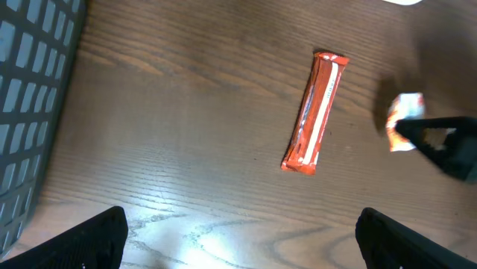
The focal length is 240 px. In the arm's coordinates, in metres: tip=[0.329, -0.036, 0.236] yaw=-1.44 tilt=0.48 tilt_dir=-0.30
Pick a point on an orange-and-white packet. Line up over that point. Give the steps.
Orange-and-white packet: pixel (300, 159)
Spot straight below the gripper: (200, 155)
Gap right in the picture ~ 0.141 m
Gap up in the picture ~ -0.006 m
Picture right, in the arm's axes = (cos(yaw), sin(yaw)) = (cos(-1.44), sin(-1.44)) = (0.130, -0.991)
Picture up, in the arm's axes = (-sin(yaw), cos(yaw)) = (0.991, 0.130)
Move = gap right * picture right + gap up * picture up = 0.141 * (0.130, -0.991) + (-0.006) * (0.991, 0.130) = (0.012, -0.141) m
New position = tip + move = (0.329, -0.036) + (0.012, -0.141) = (0.341, -0.177) m
Distance to move = sqrt(0.012**2 + (-0.141)**2) = 0.142 m
Lined up already (within 0.02 m)? 0.142 >= 0.02, so no
